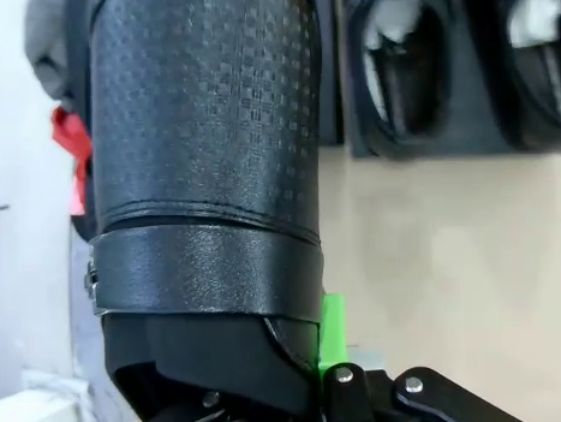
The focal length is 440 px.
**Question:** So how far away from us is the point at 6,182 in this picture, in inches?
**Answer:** around 66.8 in

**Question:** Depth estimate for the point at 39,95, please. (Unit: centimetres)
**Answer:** around 167.7 cm

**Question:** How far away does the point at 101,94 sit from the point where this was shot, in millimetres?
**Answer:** around 100 mm

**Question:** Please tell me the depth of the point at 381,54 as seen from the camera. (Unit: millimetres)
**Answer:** around 337 mm

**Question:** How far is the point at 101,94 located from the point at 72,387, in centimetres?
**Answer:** around 180.7 cm

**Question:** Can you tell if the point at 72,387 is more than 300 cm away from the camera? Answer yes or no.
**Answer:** no

